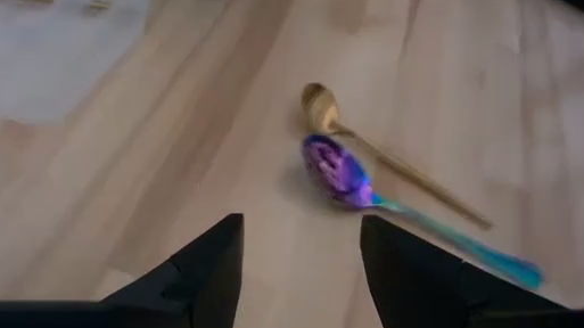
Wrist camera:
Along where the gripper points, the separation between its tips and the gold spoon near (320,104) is 6.6 inches.
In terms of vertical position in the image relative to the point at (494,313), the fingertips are further up.
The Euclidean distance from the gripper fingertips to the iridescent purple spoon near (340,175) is 5.1 inches.
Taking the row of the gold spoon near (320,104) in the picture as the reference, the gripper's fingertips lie below it.
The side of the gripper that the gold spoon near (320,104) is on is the right.
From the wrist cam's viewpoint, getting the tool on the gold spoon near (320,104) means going up.
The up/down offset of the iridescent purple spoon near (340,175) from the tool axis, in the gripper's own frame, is 1.1 inches down.
